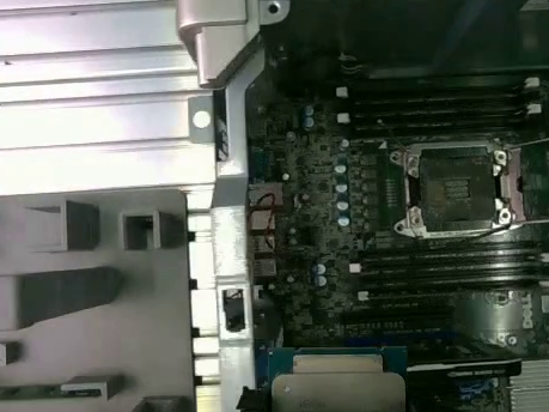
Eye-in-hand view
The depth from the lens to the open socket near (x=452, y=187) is 0.366 metres.
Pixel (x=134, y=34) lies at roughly 0.418 metres from the camera.
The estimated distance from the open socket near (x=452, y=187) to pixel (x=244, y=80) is 0.202 metres.
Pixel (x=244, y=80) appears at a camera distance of 0.249 metres.
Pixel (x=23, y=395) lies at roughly 0.378 metres from the camera.
